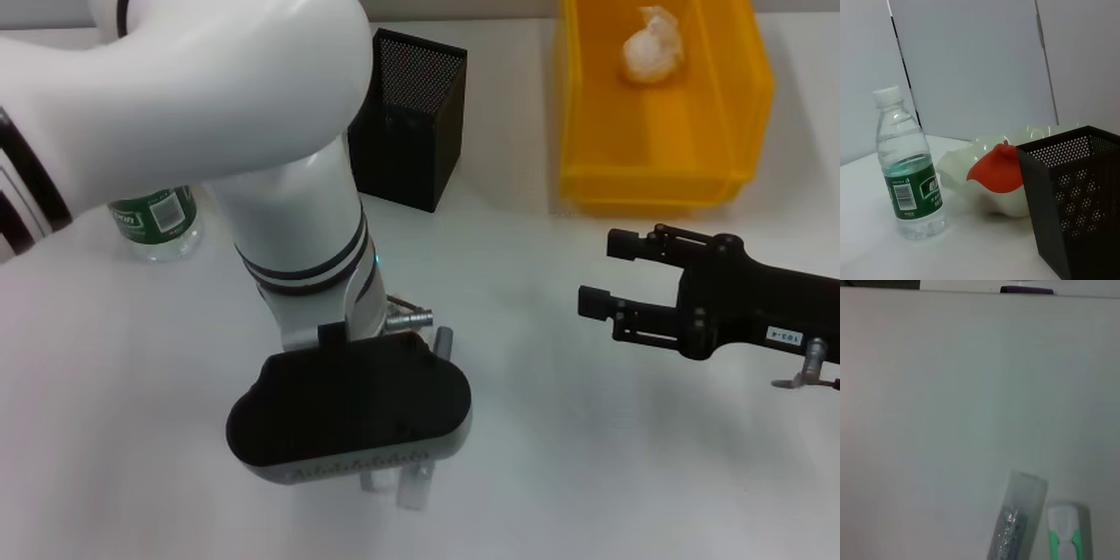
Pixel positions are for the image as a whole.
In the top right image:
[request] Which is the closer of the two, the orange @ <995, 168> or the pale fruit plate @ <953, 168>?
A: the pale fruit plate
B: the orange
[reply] B
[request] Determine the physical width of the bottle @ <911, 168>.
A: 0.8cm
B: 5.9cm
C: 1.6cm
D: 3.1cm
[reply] B
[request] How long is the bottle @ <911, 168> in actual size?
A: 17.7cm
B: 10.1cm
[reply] A
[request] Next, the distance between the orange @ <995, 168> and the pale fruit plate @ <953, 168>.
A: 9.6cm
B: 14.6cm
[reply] A
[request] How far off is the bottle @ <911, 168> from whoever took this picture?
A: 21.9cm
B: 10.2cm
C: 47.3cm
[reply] C
